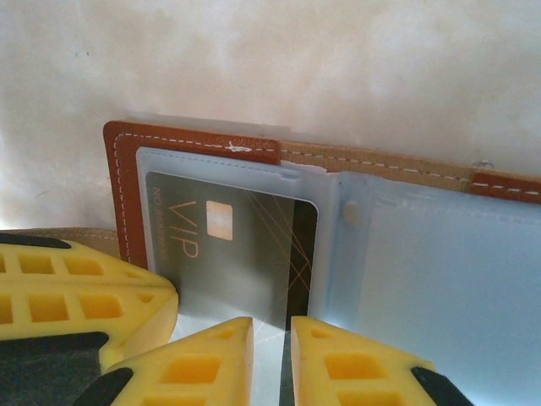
- i need the depth for the dark card marked VIP near column 245, row 254
(in meters)
- 0.098 m
- Tell me the distance between the camera and the surface at column 20, row 216. (in meters)
- 0.141 m
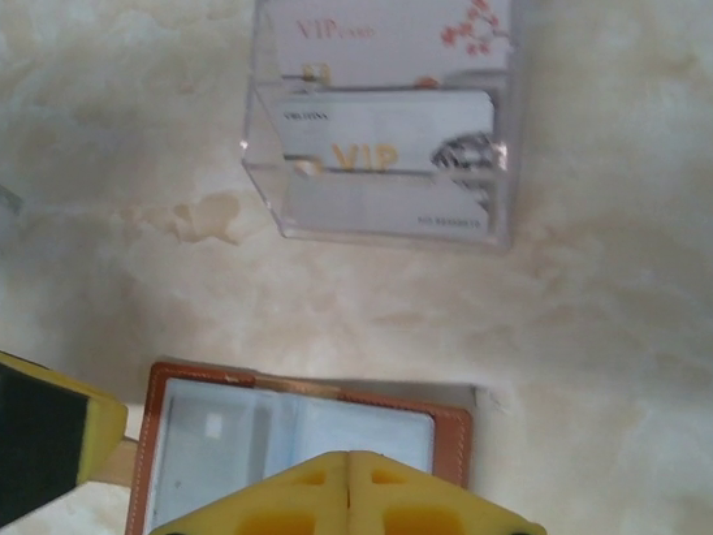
- i need the depth for the surface at column 301, row 488
(in meters)
- 0.074 m
- Tell me the distance between the camera and the surface at column 551, row 108. (in meters)
- 0.219 m
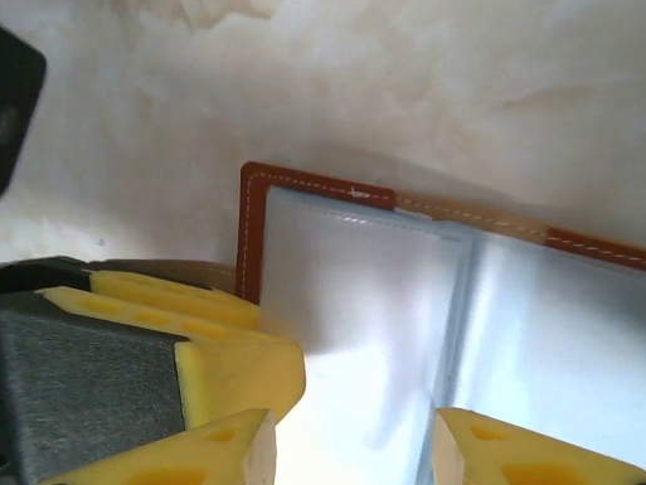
- i need the depth for the sleeves near column 363, row 342
(in meters)
- 0.152 m
- Tell me the distance between the camera and the surface at column 538, row 73. (in meters)
- 0.120 m
